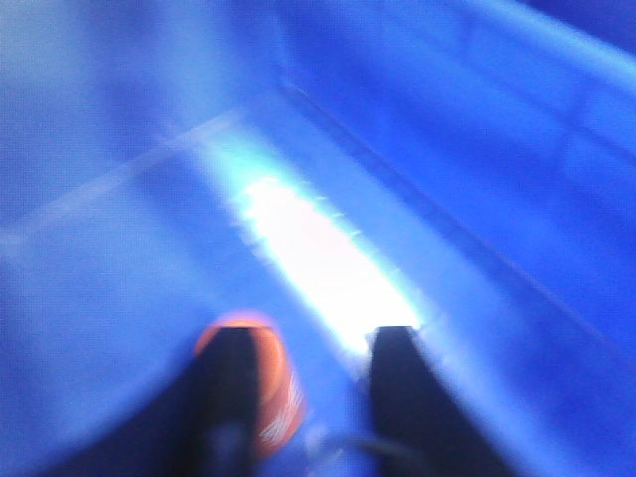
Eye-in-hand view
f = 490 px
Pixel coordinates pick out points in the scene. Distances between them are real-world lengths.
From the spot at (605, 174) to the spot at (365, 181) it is 18.8 cm.
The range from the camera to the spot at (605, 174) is 23.3 cm.
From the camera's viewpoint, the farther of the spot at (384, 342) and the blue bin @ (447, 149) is the blue bin @ (447, 149).
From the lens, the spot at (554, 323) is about 31.0 cm away.
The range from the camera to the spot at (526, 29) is 22.7 cm.
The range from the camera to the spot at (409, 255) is 35.4 cm.
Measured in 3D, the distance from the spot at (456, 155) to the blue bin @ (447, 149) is 0.8 cm.
